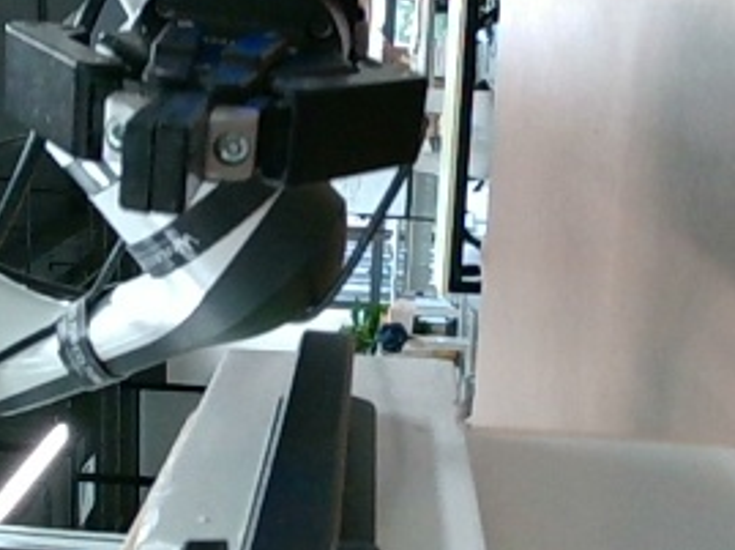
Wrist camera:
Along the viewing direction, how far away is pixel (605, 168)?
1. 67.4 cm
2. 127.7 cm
1. 67.4 cm
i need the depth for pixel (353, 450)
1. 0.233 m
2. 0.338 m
1. 0.233 m
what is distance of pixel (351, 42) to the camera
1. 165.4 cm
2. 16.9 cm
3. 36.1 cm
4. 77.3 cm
3. 36.1 cm
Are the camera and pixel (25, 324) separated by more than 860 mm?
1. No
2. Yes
1. No
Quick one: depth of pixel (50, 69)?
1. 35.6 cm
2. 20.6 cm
1. 35.6 cm
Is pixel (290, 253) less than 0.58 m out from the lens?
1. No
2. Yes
2. Yes
